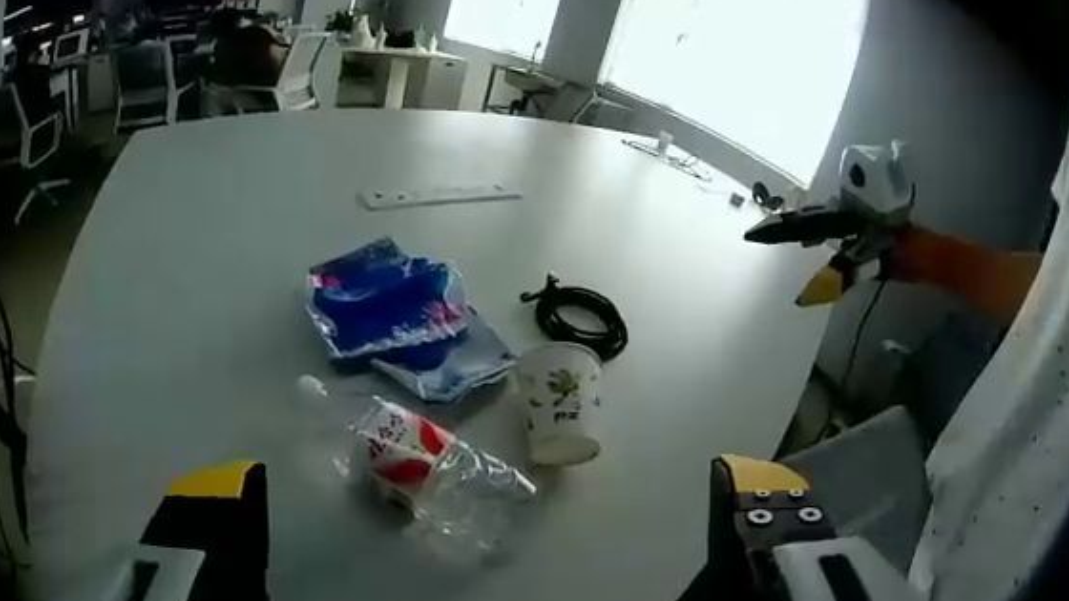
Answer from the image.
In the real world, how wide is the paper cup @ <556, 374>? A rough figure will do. approx. 6 centimetres
